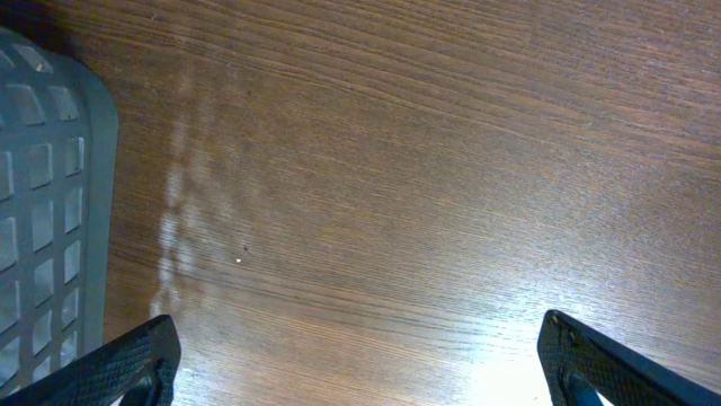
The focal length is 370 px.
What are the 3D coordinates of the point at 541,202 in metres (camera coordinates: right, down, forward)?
(0.120, -0.001, 0.244)

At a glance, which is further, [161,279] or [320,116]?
[161,279]

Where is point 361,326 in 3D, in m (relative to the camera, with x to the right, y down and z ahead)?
(-0.001, 0.096, 0.286)

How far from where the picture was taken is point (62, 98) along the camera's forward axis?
205 millimetres

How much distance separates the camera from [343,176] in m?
0.250

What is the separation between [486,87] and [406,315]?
6.75 inches

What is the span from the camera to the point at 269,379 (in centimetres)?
31.1

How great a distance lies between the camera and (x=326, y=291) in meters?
0.279

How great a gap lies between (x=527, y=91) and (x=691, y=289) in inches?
7.26

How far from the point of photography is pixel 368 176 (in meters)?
0.248

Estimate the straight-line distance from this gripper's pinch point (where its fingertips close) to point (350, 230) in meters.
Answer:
0.167

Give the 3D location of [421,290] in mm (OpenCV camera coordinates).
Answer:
(44, 64, 272)

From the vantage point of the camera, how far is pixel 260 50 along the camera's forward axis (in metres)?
0.229

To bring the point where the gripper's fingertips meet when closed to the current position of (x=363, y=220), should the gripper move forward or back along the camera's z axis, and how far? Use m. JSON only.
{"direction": "forward", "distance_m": 0.163}

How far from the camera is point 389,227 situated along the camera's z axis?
0.258 meters

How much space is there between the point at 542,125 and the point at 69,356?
36.1 centimetres

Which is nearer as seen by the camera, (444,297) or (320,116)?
(320,116)

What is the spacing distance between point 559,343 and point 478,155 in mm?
167

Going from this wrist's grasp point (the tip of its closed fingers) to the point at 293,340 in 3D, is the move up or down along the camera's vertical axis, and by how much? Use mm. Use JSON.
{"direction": "down", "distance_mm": 77}

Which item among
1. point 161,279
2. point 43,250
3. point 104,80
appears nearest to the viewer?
point 43,250

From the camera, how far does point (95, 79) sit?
9.47 inches

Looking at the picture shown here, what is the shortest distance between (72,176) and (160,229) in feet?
0.227

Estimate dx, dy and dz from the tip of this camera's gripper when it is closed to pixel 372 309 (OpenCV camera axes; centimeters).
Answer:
(0.9, 4.7, 18.5)

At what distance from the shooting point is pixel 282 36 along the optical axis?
0.226m

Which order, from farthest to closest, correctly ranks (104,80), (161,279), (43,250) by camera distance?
(161,279) > (104,80) > (43,250)

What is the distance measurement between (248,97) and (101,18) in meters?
0.105
